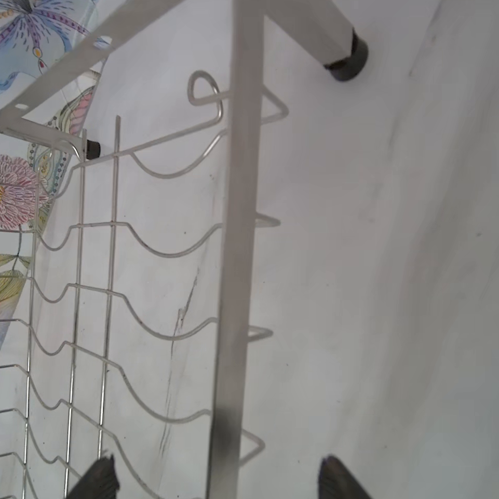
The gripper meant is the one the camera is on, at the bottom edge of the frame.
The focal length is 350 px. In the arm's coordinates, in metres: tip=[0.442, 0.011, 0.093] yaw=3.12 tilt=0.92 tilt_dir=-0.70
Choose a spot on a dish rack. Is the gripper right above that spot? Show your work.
Dish rack: at (296, 6)
Spot straight below the gripper: (341, 410)
Gap right in the image ≈ 0.011 m, ignoring height (the point only appears left of the landing spot because of the viewpoint)
Gap up in the image ≈ 0.137 m
Image right, in the arm's axes = (cos(yaw), sin(yaw)) = (cos(3.12), sin(3.12)) = (-1.000, 0.022)
Image up, in the arm's axes = (-sin(yaw), cos(yaw)) = (-0.022, -1.000)
Move = gap right · image right + gap up · image up = 0.011 · (-1.000, 0.022) + 0.137 · (-0.022, -1.000) = (-0.014, -0.137) m
Target = tip + move = (0.442, 0.011) + (-0.014, -0.137) = (0.428, -0.126) m
Distance to move = √((-0.014)² + (-0.137)²) = 0.138 m
Lined up (within 0.02 m)? 0.138 ≥ 0.02, so no
